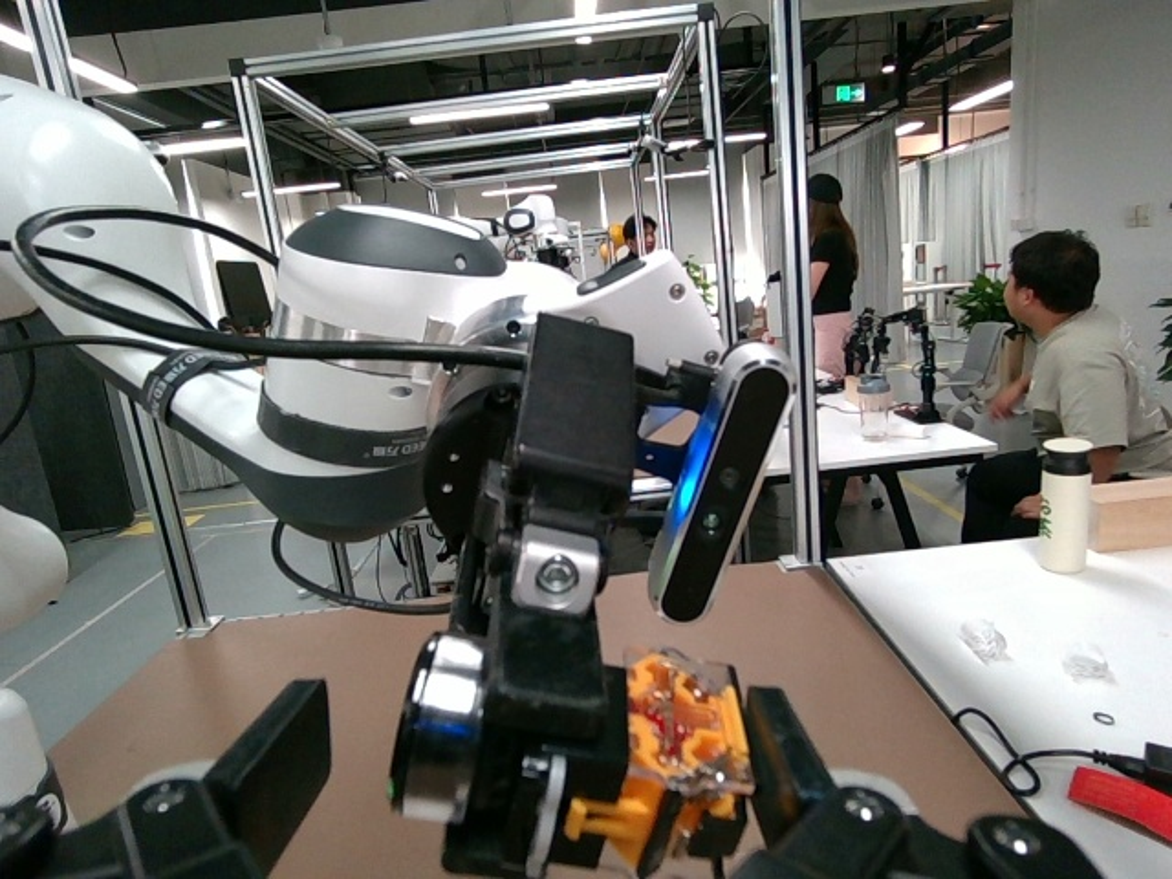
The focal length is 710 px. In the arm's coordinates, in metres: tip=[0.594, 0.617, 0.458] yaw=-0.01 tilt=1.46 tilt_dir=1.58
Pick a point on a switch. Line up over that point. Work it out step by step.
Switch: at (687, 731)
Going straight down, the gripper lands at: (543, 700)
Offset right in the picture ≈ 0.031 m
Offset up in the picture ≈ -0.020 m
Picture right, in the arm's axes = (cos(yaw), sin(yaw)) = (cos(-0.01), sin(-0.01)) = (1.000, -0.010)
Picture up, in the arm's axes = (-sin(yaw), cos(yaw)) = (0.010, 1.000)
Move = offset right * picture right + offset up * picture up = 0.031 * (1.000, -0.010) + (-0.020) * (0.010, 1.000) = (0.031, -0.020) m
New position = tip + move = (0.594, 0.617) + (0.031, -0.020) = (0.625, 0.597) m
Length of the move = sqrt(0.031^2 + (-0.020)^2) = 0.037 m
Lined up to begin with (within 0.02 m)? 0.037 >= 0.02, so no
